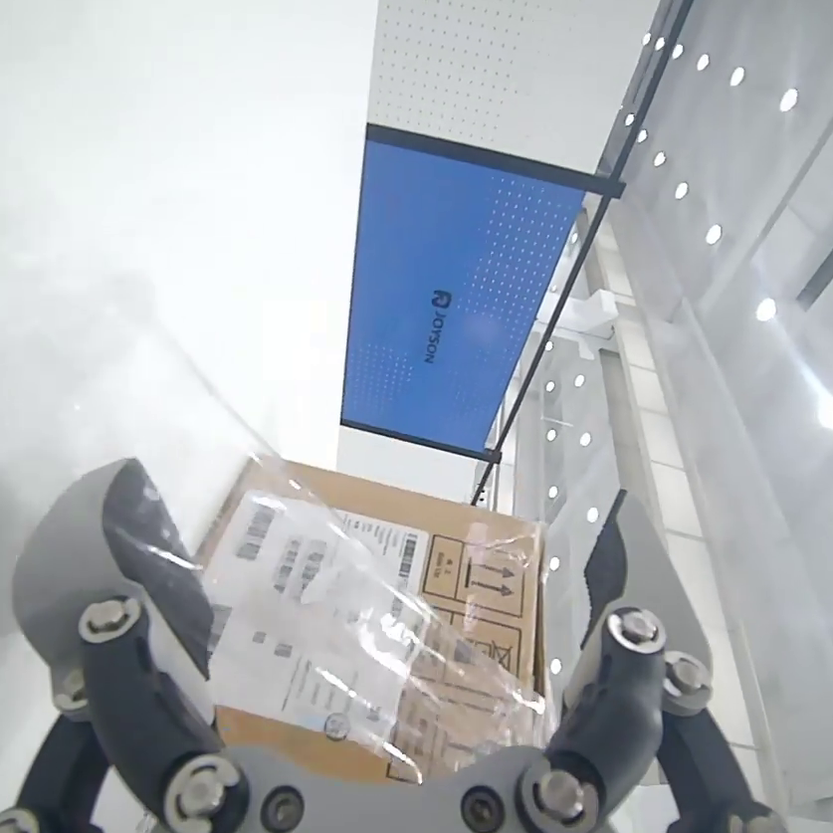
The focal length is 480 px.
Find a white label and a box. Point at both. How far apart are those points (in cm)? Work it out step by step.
White label: pixel (310, 641), depth ≈ 20.3 cm
Box: pixel (469, 561), depth ≈ 23.7 cm
Gap in the image plane ≈ 7.9 cm
Depth gap = 23.7 − 20.3 = 3.4 cm
Distance = √(gap in the image plane² + depth gap²) = √(7.9² + 3.4²) = 8.6 cm
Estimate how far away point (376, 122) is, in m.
1.753
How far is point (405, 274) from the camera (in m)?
2.103
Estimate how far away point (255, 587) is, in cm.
21.8
